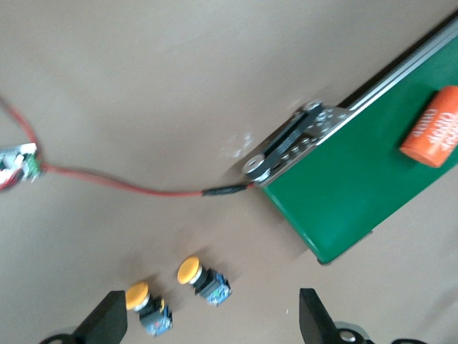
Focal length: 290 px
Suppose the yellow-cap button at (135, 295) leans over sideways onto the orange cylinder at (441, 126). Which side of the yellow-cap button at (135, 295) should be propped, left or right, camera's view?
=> Right
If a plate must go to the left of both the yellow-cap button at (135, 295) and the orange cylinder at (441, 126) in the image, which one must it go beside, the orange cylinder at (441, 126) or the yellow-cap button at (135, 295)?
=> The yellow-cap button
